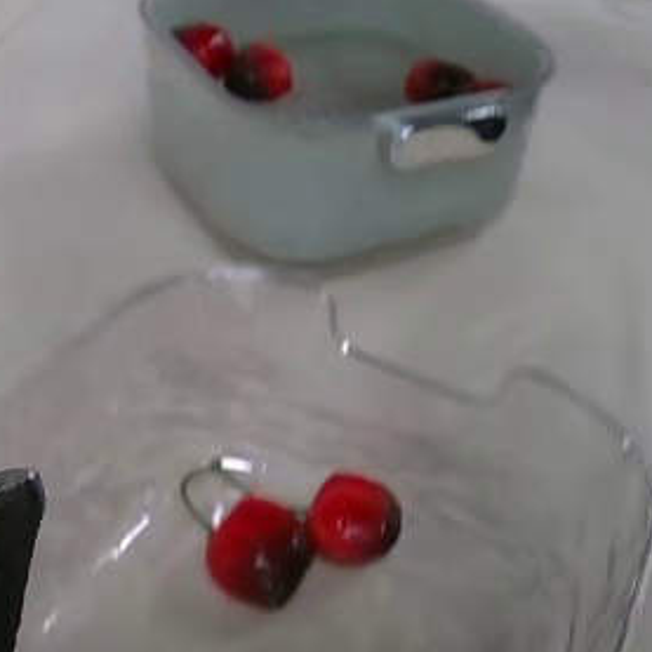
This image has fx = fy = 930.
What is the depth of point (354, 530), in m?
0.281
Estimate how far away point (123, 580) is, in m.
0.282
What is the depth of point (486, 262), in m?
0.408
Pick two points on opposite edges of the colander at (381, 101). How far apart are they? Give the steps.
True size: about 16.6 cm
Edge pixels: (150, 119), (540, 89)
Size in pixels = sqrt((540 - 150)^2 + (119 - 89)^2) = 391 px
